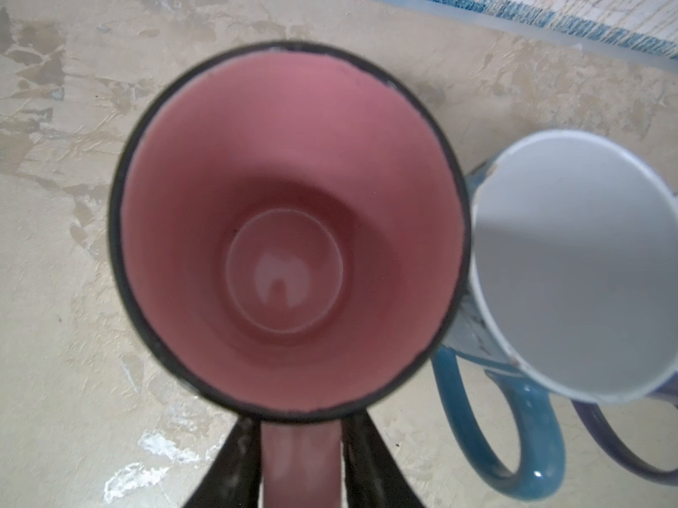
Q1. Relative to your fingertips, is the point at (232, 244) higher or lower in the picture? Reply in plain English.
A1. In the picture, the point at (232, 244) appears higher than the fingertips.

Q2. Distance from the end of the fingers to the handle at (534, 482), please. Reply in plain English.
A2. Straight-line range from the fingertips to the handle at (534, 482): 8.0 cm.

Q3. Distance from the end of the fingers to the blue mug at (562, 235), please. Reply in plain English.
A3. Straight-line range from the fingertips to the blue mug at (562, 235): 13.2 cm.

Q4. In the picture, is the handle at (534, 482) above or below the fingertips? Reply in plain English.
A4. In the picture, the handle at (534, 482) is below the fingertips.

